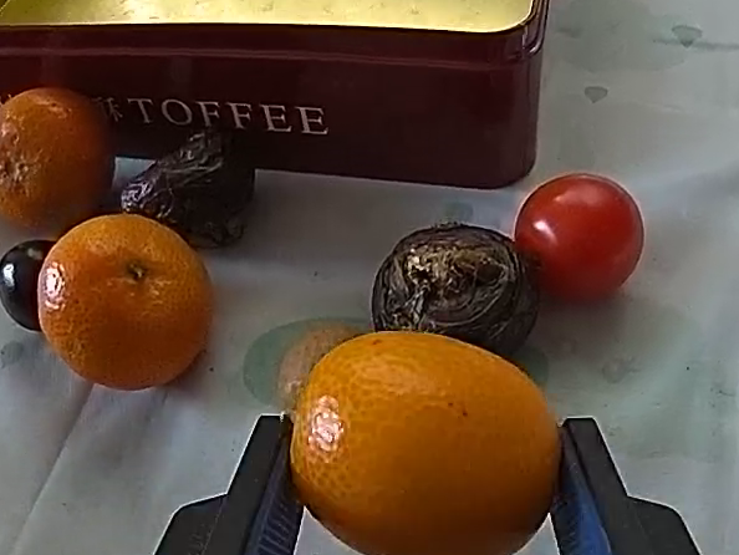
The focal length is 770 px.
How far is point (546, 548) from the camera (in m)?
0.15
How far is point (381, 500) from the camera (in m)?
0.10
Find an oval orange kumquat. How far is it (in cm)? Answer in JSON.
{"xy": [426, 469], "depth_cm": 9.6}
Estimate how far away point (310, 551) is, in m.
0.15
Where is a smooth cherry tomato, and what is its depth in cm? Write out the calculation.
Pixel: (579, 235)
Edges: (552, 180), (615, 294)
Apparent size = √((615 − 552)² + (294 − 180)²) = 130 px
Physical size ≈ 3.1 cm
Distance from the camera = focal length × physical size / apparent size = 770 × 3.1 / 130 = 18.4 cm
